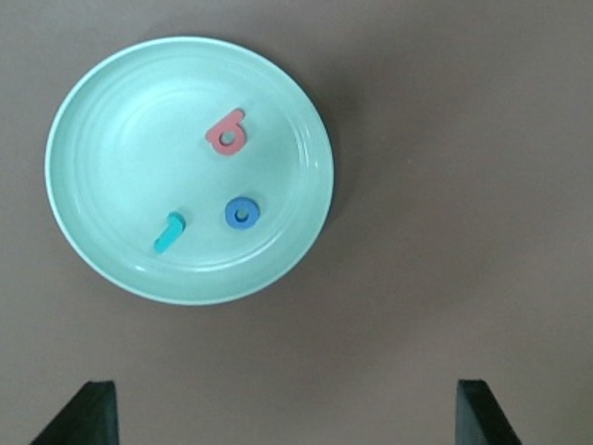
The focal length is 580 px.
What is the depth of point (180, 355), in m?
0.471
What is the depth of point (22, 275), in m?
0.431
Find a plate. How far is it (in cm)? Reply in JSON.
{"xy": [190, 160], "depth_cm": 41.9}
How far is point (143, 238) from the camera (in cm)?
43.0
